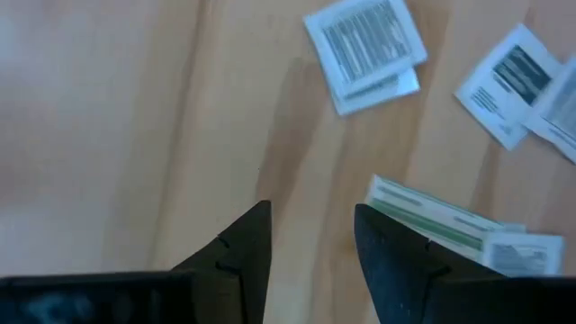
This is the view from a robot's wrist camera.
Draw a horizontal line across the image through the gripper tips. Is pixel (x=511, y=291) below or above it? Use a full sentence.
In the image, pixel (x=511, y=291) is below the gripper tips.
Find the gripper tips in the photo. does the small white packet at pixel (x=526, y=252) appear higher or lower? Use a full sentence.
The small white packet at pixel (x=526, y=252) is lower in the photo.
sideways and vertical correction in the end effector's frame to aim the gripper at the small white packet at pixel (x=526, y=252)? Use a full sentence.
The in-plane displacement from the gripper axis to the small white packet at pixel (x=526, y=252) amounts to 13.8 cm to the right and 5.8 cm down.
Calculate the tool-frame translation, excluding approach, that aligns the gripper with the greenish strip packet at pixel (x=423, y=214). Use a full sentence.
To line the gripper up with the greenish strip packet at pixel (x=423, y=214) in its own frame, it should move 7.2 cm to the right and 3.5 cm down.
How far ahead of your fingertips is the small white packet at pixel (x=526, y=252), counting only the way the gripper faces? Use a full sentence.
Along the gripper's pointing direction, the small white packet at pixel (x=526, y=252) lies ahead of the fingertips by 5.5 cm.
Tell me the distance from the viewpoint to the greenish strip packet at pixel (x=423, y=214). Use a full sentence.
As far as I can tell, the greenish strip packet at pixel (x=423, y=214) is 18.0 cm from the camera.
